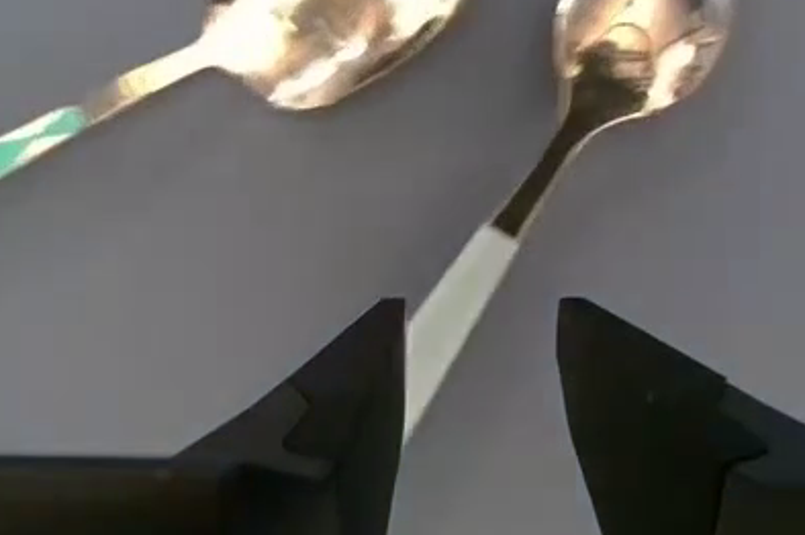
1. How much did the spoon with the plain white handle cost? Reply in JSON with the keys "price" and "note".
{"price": null, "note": "The photo can't show what the spoon cost."}
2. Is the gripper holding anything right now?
No, its jaws are open.
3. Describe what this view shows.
Two shiny metal spoons lie on a plain grey surface, one with a green and white handle and the other with a white handle. The dark jaws of a gripper reach in from the bottom of the view, open on either side of a gap.
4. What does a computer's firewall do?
It filters network traffic to block unwanted connections.
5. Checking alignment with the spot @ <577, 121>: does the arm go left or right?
Right.
